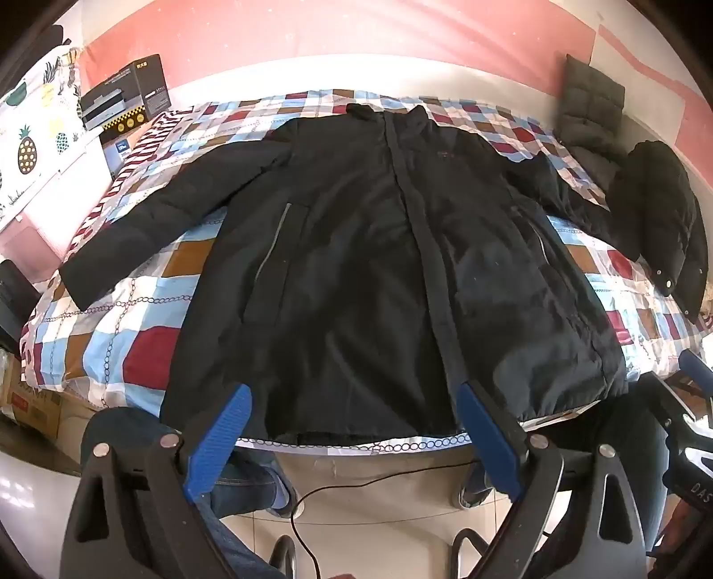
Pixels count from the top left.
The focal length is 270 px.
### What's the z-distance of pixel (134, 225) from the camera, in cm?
roughly 30.1 cm

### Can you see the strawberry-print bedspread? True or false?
false

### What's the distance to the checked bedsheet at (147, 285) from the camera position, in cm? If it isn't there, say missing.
roughly 27.6 cm

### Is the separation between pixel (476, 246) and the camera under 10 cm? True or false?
false

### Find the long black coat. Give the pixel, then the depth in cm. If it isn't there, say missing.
(356, 250), 28.8 cm

